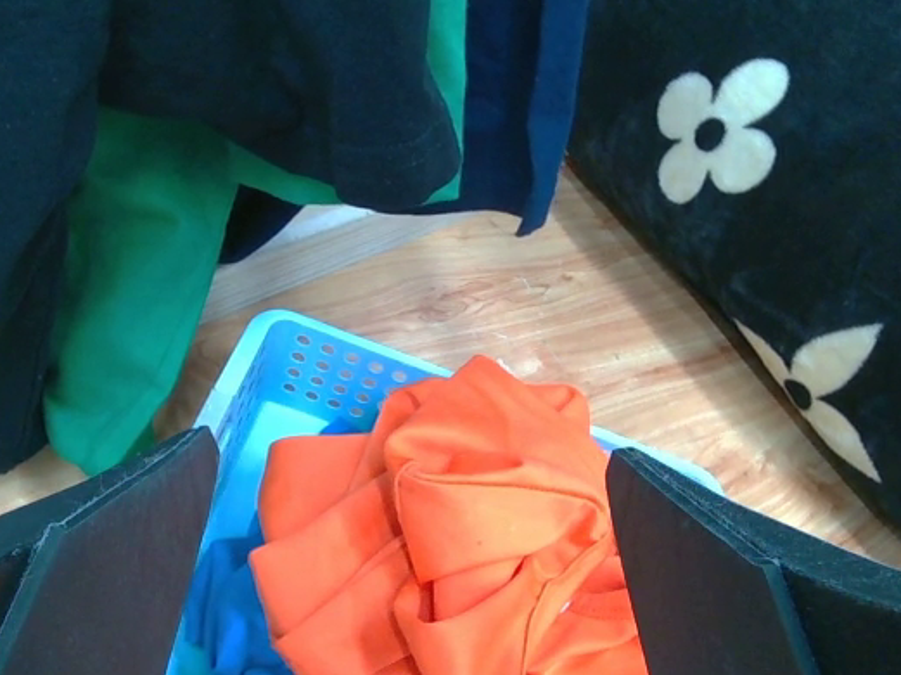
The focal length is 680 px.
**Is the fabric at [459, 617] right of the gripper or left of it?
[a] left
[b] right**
b

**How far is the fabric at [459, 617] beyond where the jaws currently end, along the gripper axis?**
14 millimetres

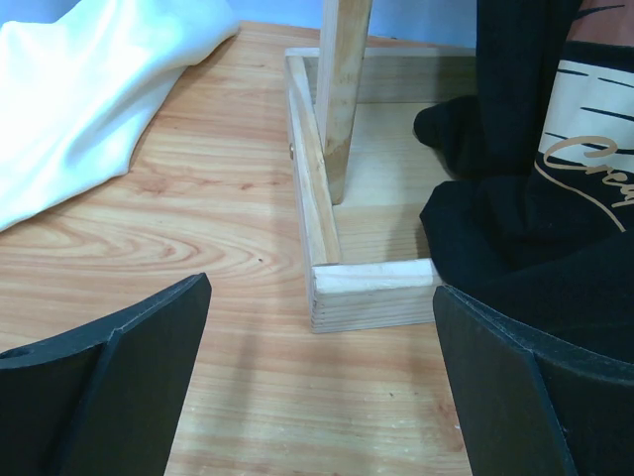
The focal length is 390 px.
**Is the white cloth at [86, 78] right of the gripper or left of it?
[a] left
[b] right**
a

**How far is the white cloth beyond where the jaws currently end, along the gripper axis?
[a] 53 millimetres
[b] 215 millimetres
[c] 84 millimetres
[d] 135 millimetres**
b

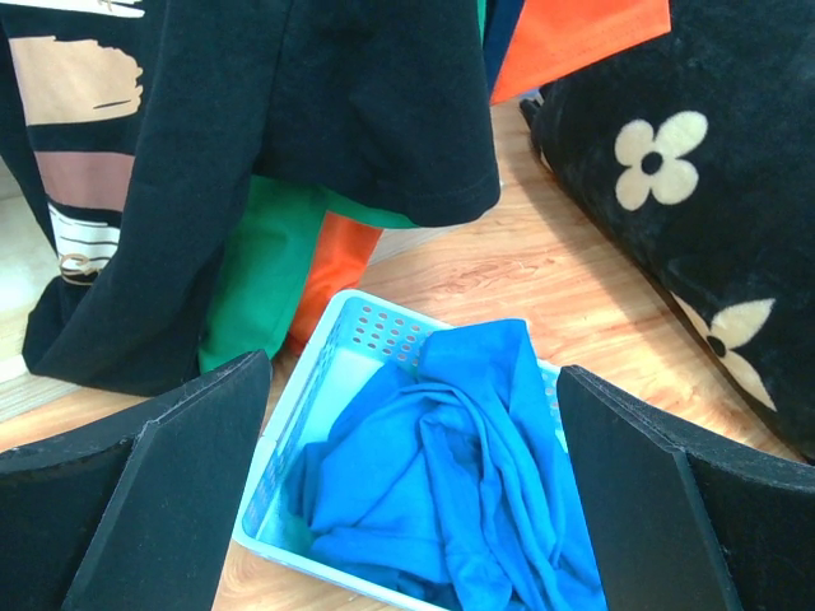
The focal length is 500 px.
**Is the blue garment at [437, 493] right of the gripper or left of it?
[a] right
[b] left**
a

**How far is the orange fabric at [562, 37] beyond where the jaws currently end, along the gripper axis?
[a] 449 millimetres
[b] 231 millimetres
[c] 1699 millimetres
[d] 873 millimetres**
b

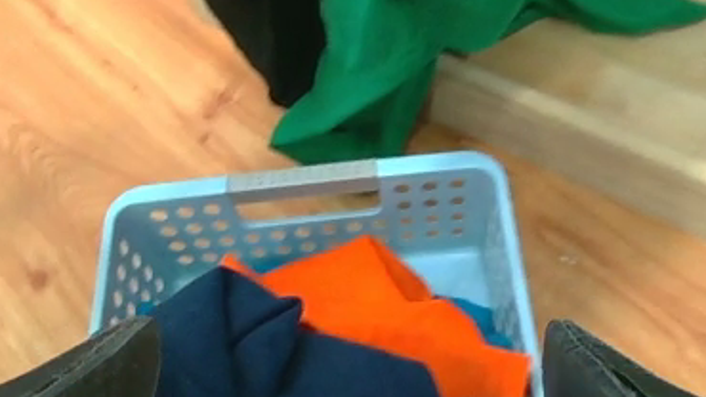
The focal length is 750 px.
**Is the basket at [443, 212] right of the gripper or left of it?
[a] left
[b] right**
b

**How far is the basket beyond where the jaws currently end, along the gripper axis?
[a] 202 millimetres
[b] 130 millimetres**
a

